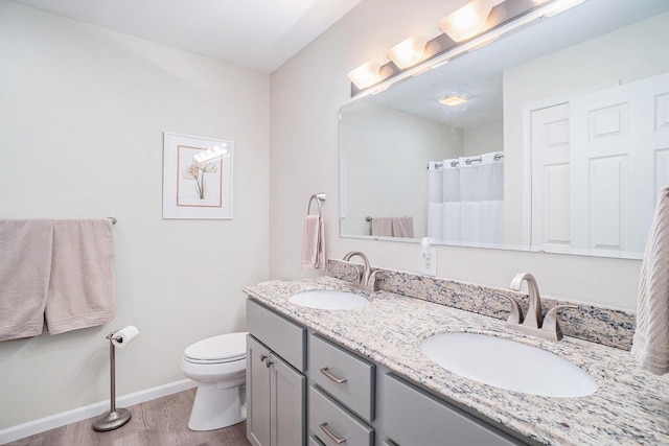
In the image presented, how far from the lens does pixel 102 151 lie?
201cm

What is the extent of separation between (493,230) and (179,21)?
2144 mm

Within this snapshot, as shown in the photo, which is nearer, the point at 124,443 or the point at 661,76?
the point at 661,76

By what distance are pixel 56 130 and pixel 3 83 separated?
1.02ft

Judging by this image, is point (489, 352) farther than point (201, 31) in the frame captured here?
No

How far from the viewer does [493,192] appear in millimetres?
1198

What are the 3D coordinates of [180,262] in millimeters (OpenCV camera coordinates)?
(-1116, 288, 2279)

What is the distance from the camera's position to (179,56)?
227 cm

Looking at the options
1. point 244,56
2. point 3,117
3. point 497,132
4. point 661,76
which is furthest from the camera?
point 244,56

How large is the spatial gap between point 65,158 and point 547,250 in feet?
8.27

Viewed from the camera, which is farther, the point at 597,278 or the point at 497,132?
the point at 497,132

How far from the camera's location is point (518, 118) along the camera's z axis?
1.12m

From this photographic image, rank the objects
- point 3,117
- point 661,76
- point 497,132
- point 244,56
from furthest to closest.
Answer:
1. point 244,56
2. point 3,117
3. point 497,132
4. point 661,76

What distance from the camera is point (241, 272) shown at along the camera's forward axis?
2547mm

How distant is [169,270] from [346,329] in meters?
1.72

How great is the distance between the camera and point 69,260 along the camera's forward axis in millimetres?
1857

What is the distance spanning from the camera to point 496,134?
1.19m

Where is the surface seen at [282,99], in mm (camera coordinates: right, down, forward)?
(-410, -976, 2492)

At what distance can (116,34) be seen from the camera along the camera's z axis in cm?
205

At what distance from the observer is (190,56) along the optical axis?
231 centimetres

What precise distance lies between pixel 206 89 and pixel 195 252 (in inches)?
48.4

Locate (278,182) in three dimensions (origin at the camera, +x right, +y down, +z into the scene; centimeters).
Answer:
(-45, -33, 255)

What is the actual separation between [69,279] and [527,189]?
2398 millimetres
